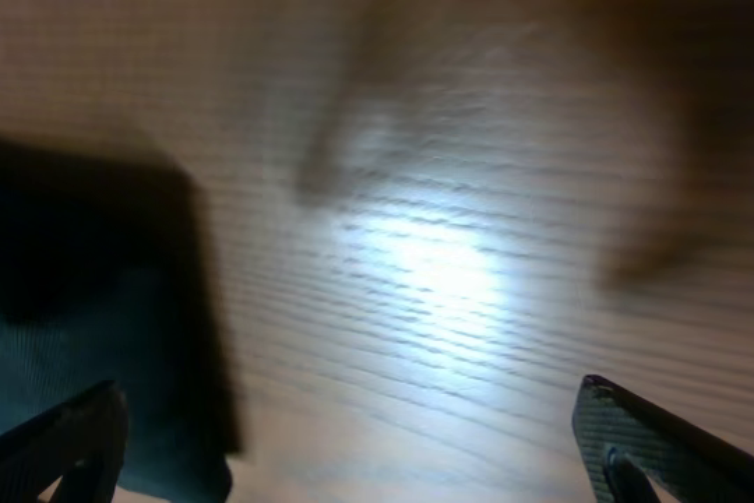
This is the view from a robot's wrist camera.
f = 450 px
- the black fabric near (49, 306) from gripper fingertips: 0.117 metres
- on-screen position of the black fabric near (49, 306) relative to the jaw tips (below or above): above
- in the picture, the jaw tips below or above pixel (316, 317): below
